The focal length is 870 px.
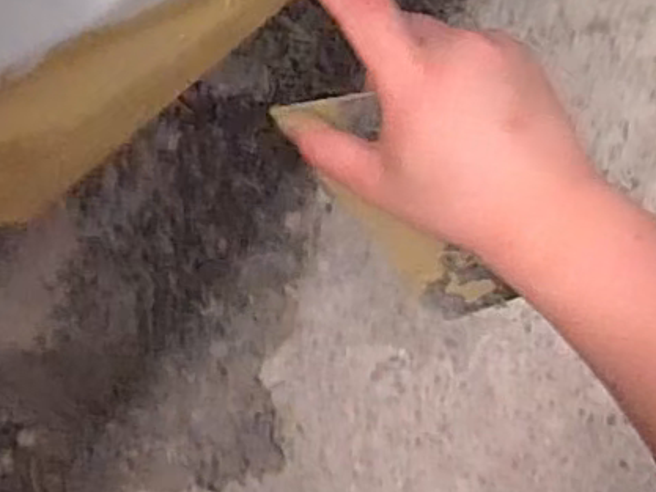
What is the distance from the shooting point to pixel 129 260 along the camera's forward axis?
0.679 m

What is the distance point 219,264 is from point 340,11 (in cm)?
35.7

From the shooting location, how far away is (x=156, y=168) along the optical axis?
0.680 metres

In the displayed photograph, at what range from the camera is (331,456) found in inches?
27.39

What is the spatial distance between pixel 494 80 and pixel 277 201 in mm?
340

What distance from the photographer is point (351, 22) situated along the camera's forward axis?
35.6cm

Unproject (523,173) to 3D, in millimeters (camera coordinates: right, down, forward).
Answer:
(80, -29, 365)

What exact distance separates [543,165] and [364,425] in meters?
0.380

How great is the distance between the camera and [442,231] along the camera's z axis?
0.376 metres

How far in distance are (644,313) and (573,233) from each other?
44 millimetres

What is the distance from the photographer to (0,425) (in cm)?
67.3

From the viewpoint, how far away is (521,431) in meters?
0.709

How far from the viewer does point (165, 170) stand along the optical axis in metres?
0.681

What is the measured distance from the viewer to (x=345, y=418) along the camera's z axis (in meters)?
0.694

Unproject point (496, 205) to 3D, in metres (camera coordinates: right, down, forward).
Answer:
(0.070, -0.016, 0.369)

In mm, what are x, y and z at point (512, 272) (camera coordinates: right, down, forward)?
(78, 12, 374)

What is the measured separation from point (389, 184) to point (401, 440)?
0.371m
